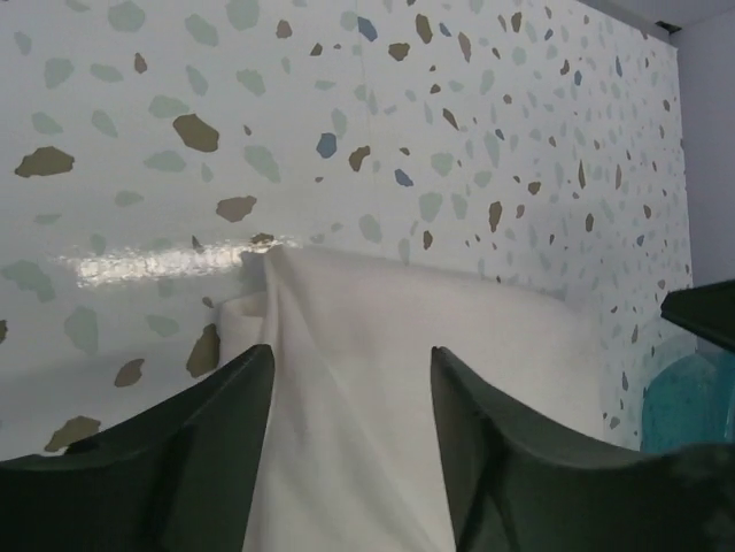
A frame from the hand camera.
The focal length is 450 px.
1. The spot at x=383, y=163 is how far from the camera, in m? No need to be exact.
0.27 metres from the camera.
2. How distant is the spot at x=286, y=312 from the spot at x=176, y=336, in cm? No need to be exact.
Looks like 5 centimetres.
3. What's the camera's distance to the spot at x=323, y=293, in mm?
Depth: 229 millimetres.
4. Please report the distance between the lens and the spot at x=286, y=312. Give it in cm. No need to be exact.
Approximately 22 centimetres.
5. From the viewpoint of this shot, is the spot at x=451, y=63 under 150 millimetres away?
no
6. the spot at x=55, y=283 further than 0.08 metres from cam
yes
